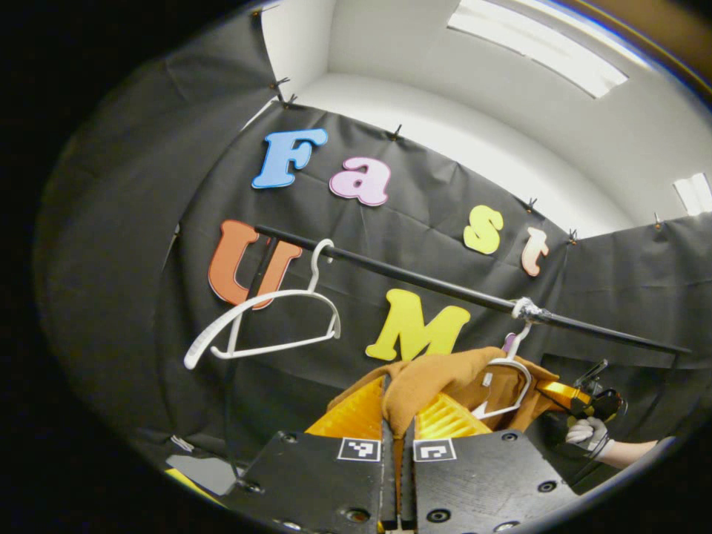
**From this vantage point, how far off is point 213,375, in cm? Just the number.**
63.3

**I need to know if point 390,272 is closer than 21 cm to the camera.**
No

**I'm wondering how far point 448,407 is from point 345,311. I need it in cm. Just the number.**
63.1

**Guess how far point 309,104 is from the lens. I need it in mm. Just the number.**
877

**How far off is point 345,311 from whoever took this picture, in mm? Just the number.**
710

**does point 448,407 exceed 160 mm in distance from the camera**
No

